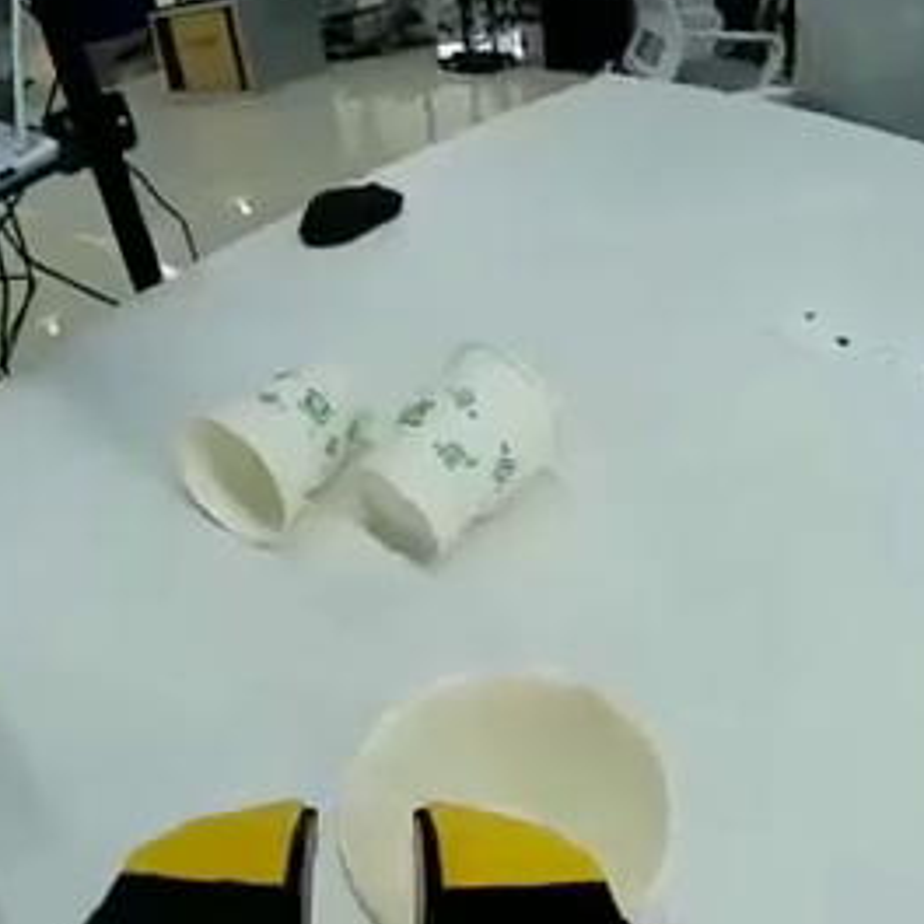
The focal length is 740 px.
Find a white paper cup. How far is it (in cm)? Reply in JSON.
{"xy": [264, 453], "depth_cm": 32.7}
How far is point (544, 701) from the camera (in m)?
0.162
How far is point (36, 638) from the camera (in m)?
0.339
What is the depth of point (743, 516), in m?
0.324
